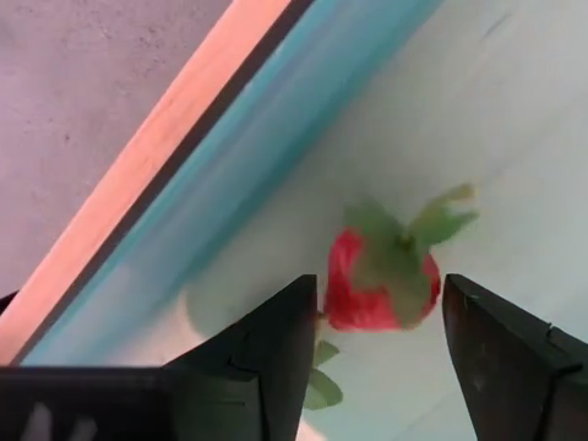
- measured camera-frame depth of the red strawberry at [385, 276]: 0.123 meters
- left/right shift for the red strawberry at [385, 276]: 0.002 meters right
